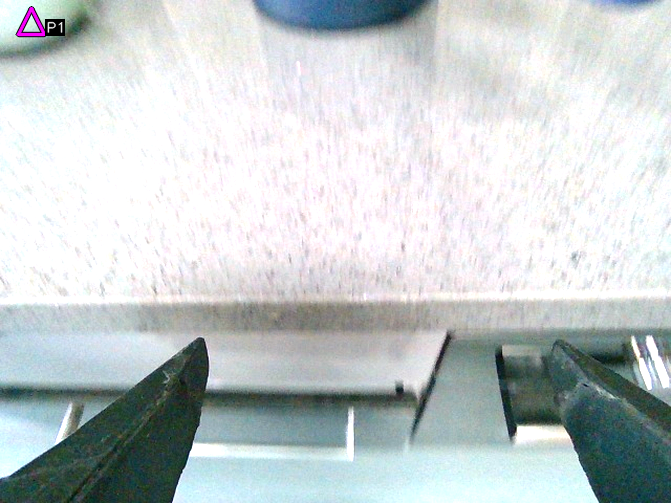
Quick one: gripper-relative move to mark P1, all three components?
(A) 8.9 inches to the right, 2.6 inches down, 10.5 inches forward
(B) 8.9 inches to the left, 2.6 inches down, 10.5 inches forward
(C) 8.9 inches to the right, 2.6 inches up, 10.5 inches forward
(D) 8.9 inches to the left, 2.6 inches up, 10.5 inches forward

D

